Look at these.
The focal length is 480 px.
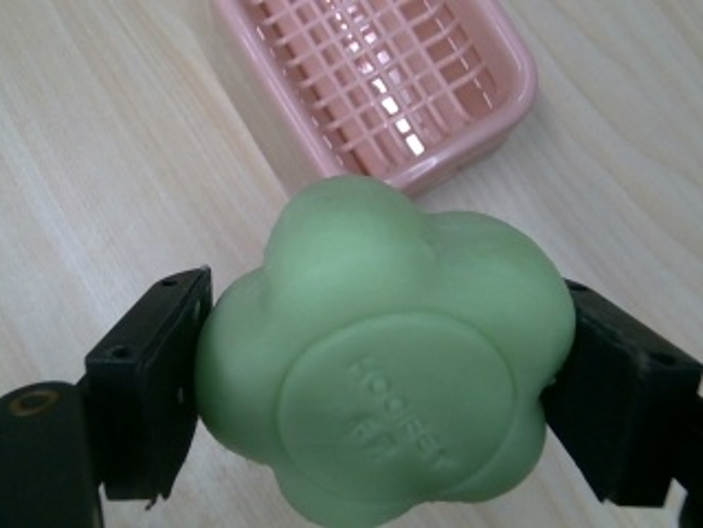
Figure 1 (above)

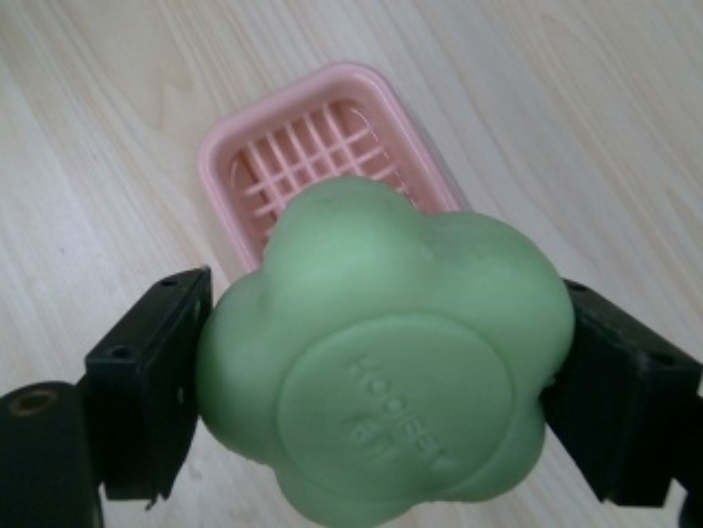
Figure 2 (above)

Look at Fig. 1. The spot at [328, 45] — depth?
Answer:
7.3 inches
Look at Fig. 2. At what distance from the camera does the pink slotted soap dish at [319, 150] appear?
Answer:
8.0 inches
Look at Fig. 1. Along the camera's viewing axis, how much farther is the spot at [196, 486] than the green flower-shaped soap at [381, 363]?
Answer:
4.4 inches
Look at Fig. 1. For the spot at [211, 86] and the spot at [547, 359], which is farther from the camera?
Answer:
the spot at [211, 86]
